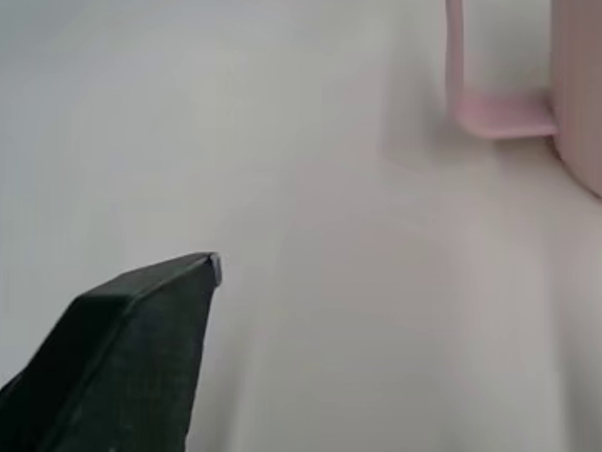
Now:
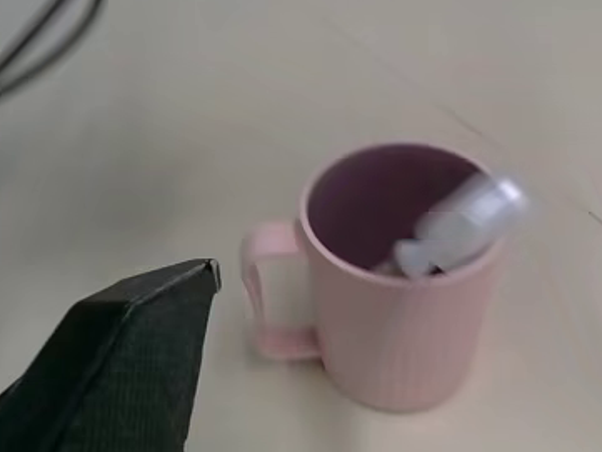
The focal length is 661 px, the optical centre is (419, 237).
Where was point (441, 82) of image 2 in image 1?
out of view
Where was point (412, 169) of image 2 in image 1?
out of view
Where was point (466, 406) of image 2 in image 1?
out of view
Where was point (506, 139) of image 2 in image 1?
out of view
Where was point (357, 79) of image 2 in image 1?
out of view
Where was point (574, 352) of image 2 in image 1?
out of view
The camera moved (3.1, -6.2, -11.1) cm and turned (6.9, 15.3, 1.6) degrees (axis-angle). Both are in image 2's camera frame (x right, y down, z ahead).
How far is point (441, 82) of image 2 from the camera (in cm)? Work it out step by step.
In image 1: out of view, so can't triangulate
Depth by eye ≈ 50.6 cm
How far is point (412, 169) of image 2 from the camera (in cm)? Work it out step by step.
In image 1: out of view, so can't triangulate
Depth by eye ≈ 27.3 cm
